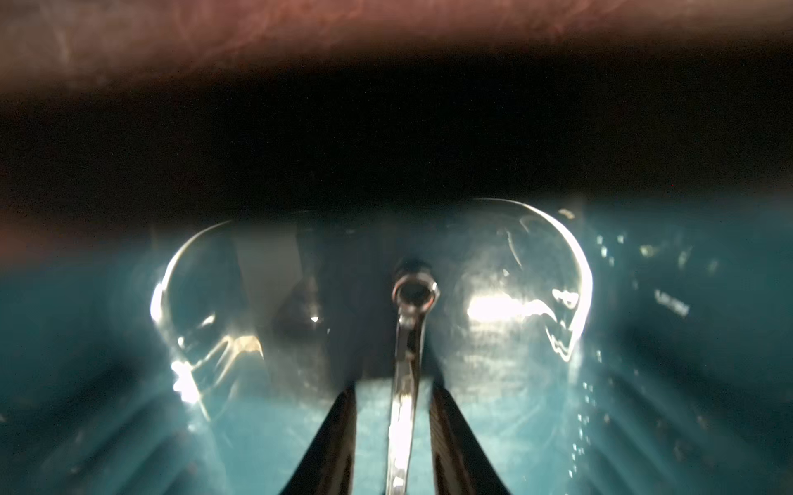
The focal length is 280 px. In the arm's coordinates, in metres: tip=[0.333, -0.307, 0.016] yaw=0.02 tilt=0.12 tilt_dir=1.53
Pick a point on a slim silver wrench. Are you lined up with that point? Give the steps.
Slim silver wrench: at (407, 356)
Spot straight below the gripper: (393, 402)
Gap right in the image ~ 0.004 m
Gap up in the image ~ 0.019 m
Image right, in the arm's axes = (cos(yaw), sin(yaw)) = (cos(0.02), sin(0.02)) = (1.000, 0.020)
Image up, in the arm's axes = (-sin(yaw), cos(yaw)) = (-0.020, 1.000)
Move = gap right * image right + gap up * image up = 0.004 * (1.000, 0.020) + 0.019 * (-0.020, 1.000) = (0.004, 0.019) m
New position = tip + move = (0.333, -0.307) + (0.004, 0.019) = (0.337, -0.288) m
Distance to move = sqrt(0.004**2 + 0.019**2) = 0.019 m
Lined up (within 0.02 m)? 0.019 < 0.02, so yes
